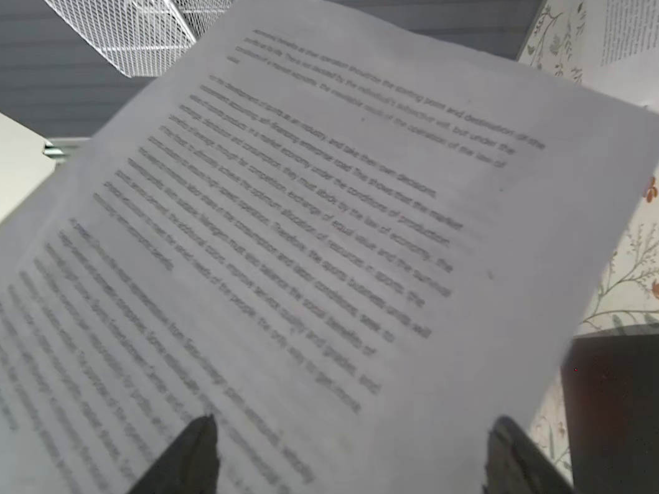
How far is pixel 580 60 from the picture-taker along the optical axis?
0.342 metres

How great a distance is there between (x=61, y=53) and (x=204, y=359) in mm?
681

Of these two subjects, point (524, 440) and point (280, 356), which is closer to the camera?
point (524, 440)

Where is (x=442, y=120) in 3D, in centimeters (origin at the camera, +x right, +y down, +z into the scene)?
(4.1, -4.4, 14.7)

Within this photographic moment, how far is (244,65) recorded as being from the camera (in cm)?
18.3

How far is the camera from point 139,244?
0.531 feet

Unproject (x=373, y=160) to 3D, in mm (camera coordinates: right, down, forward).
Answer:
(16, -30, 149)

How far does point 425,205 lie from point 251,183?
2.59 inches

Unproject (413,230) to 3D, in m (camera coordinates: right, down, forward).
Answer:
(0.027, -0.005, 0.135)

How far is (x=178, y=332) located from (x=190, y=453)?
0.066 meters

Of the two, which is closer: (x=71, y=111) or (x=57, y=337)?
(x=57, y=337)

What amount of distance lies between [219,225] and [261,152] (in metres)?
0.031

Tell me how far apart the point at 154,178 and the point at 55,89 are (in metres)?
0.723

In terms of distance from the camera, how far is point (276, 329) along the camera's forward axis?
0.444 feet

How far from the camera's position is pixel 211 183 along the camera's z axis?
16.3 centimetres

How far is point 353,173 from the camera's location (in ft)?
0.488

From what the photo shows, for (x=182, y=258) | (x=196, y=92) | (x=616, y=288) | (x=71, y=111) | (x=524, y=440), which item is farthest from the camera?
(x=71, y=111)

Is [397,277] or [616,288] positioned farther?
[616,288]

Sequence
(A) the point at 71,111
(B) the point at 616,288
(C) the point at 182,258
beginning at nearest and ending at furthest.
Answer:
(C) the point at 182,258
(B) the point at 616,288
(A) the point at 71,111

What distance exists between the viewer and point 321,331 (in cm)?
13.1

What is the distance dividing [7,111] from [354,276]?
95.1 centimetres

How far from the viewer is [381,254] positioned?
135mm

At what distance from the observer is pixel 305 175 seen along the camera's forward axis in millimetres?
154
